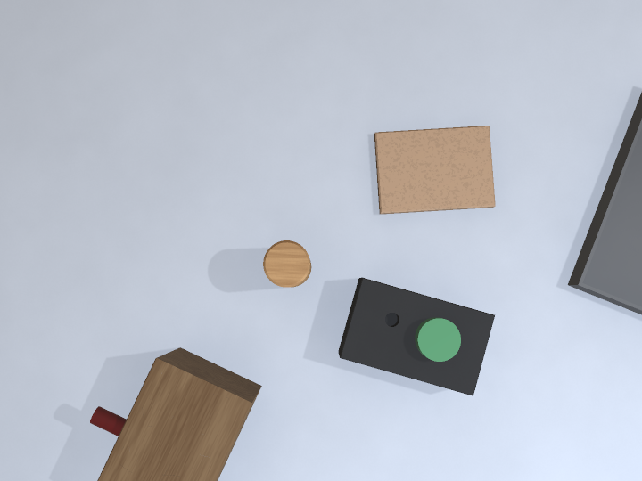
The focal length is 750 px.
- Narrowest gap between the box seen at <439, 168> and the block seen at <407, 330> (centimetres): 4.1
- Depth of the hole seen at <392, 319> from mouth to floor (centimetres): 1.1
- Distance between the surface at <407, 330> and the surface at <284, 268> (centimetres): 7.9
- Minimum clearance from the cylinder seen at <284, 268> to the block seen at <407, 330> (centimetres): 2.9
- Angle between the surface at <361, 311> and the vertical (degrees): 90
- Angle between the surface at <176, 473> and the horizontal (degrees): 0
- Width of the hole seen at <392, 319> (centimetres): 0.8
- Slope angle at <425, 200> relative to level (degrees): 0
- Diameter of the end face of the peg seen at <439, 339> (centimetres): 2.3
